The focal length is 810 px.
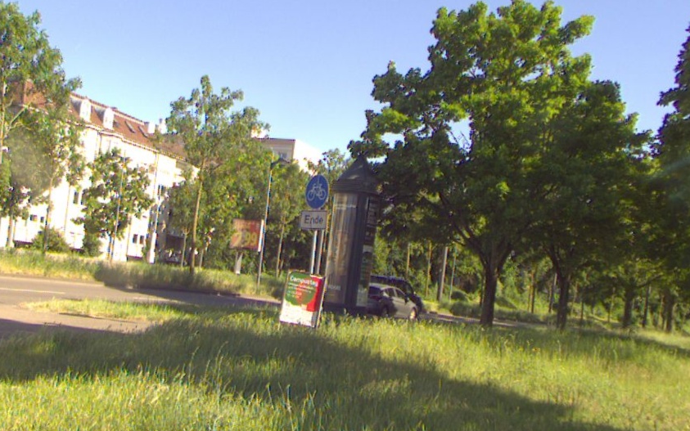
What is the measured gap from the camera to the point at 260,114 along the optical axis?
3475 cm

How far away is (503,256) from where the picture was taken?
3262cm

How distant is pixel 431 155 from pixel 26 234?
55710 mm

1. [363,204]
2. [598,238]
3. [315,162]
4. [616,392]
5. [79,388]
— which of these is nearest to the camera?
[79,388]

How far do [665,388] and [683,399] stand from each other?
736 mm

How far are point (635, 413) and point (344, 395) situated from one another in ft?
15.8

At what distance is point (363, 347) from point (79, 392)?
19.5 feet

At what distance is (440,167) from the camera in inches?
1000

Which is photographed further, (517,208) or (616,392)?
(517,208)

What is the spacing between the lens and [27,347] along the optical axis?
28.0 feet

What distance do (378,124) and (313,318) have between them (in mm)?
13445

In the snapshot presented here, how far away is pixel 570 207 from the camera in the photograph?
23956 mm

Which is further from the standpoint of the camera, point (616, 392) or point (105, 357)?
point (616, 392)

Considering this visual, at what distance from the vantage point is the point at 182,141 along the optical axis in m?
32.0

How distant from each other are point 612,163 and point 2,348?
2179 centimetres

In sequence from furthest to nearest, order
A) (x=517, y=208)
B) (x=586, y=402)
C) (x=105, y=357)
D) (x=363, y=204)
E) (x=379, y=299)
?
(x=379, y=299) → (x=363, y=204) → (x=517, y=208) → (x=586, y=402) → (x=105, y=357)

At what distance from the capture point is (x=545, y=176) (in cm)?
2603

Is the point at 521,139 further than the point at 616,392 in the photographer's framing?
Yes

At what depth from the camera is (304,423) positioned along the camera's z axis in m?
6.50

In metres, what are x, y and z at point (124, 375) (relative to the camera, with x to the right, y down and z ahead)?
(-2.09, 1.47, 7.42)

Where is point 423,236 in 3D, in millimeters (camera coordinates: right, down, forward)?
(2857, 793, 31426)

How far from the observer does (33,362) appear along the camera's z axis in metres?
8.04

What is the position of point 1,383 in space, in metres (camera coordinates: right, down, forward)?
(-3.12, 1.47, 6.90)
